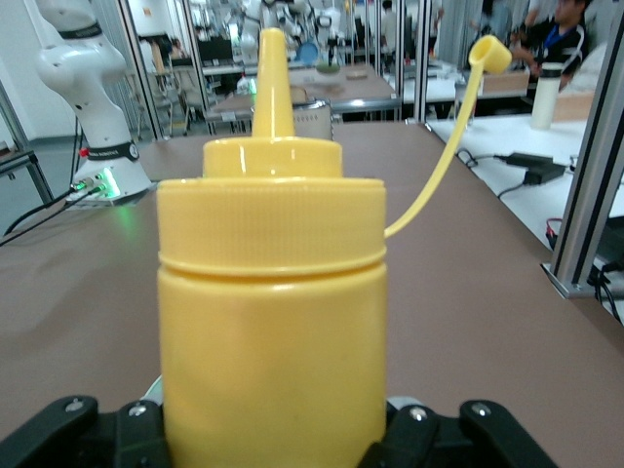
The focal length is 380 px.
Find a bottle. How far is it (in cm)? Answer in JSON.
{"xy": [271, 273], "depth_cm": 7.7}
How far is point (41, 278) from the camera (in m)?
0.717
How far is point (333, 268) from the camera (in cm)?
8.0
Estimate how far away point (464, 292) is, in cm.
58.6
